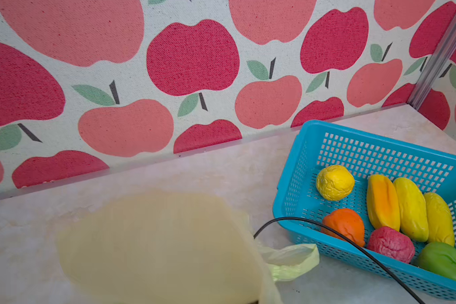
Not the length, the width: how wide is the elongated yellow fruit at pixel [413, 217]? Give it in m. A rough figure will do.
Around 0.05 m
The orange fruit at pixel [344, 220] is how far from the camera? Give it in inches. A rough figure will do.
Around 15 in
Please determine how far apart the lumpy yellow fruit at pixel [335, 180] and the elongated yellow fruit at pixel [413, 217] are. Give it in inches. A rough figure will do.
Around 6 in
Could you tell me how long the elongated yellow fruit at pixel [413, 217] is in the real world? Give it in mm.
Around 116 mm
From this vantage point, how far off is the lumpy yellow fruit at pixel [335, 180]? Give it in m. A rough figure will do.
Around 0.44 m
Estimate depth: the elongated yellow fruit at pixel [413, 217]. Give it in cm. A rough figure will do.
Around 41 cm
